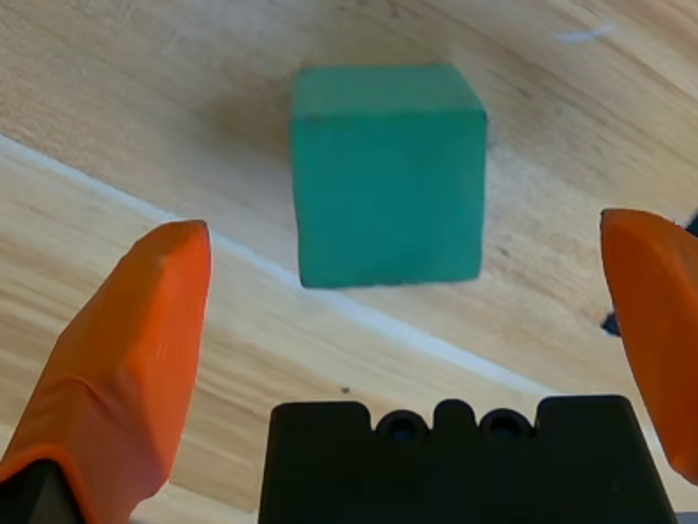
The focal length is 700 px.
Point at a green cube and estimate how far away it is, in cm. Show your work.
Position in the image: (387, 139)
Edges: (294, 178), (484, 174)
Size in the image = √((484 - 294)² + (178 - 174)²) = 190 px
Physical size ≈ 3.9 cm
Distance from the camera = focal length · physical size / size in the image = 700 · 3.9 / 190 = 14.4 cm
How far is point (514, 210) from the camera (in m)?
0.193
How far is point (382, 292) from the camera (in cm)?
20.2
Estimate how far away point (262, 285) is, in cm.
19.9
